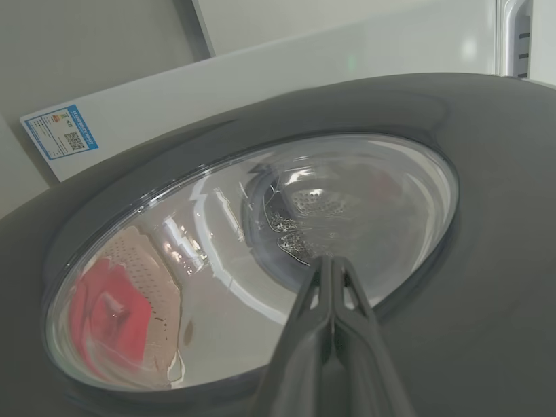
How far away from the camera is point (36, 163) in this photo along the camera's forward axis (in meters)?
0.53

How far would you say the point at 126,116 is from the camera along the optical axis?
17.05 inches

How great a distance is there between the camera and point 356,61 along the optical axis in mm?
364

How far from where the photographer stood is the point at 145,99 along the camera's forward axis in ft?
1.37

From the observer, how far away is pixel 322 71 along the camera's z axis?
374 millimetres

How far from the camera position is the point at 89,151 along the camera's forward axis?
0.47 meters

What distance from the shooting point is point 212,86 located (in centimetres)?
40.0
